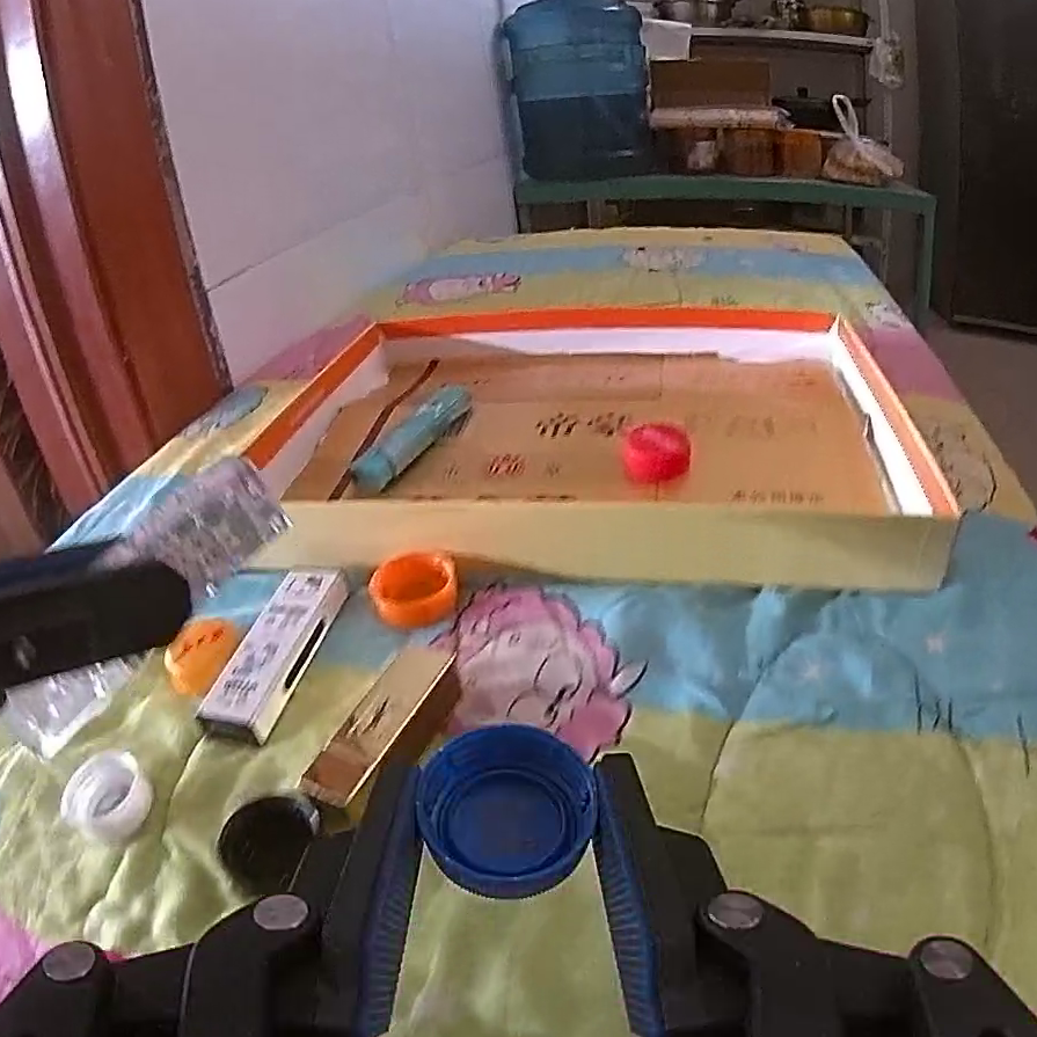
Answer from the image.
Can you measure the red cap at (x=656, y=454) to the blue cap at (x=502, y=798)? (in mm) Answer in JSON.
Answer: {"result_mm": 210}
Which one is more in the foreground, the blue cap at (x=502, y=798) or the orange cap at (x=417, y=584)? Answer in JSON.
Answer: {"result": "blue cap"}
Set the gripper width for the orange cap at (x=417, y=584): how wide is it? (in mm) Answer in JSON.
Answer: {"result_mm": 32}
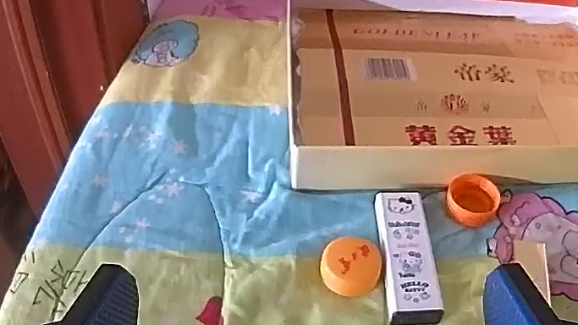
Set the gripper width for the orange lid at (x=349, y=266): how wide is it? (in mm) Answer in JSON.
Answer: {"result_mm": 30}
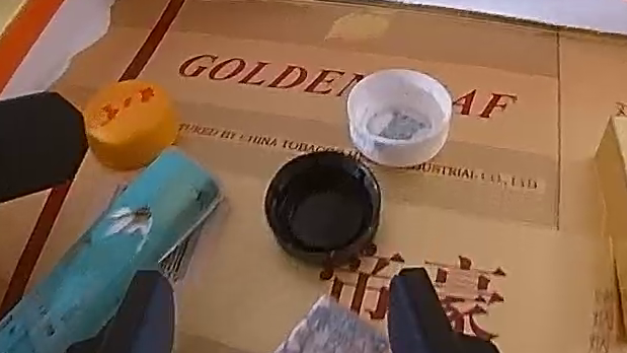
Set the gripper width for the black bottle cap: how wide is it? (in mm) Answer in JSON.
Answer: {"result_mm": 30}
